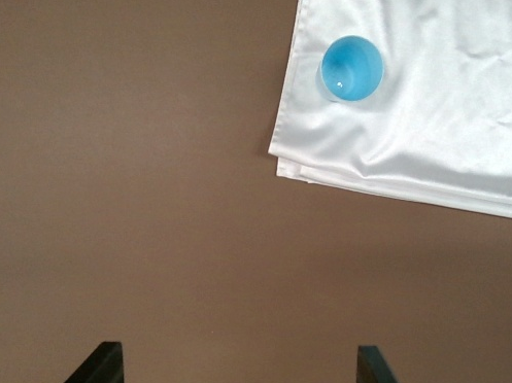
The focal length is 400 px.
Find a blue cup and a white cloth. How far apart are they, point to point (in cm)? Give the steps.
Blue cup: pixel (352, 66), depth: about 51.7 cm
White cloth: pixel (476, 120), depth: about 55.4 cm
Offset across the image: about 19.1 cm
Depth offset = 55.4 - 51.7 = 3.7 cm
Distance = sqrt(offset across the image^2 + depth offset^2) = sqrt(19.1^2 + 3.7^2) = 19.5 cm
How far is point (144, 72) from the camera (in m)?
0.559
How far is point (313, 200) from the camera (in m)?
0.577
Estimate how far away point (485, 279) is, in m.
0.586
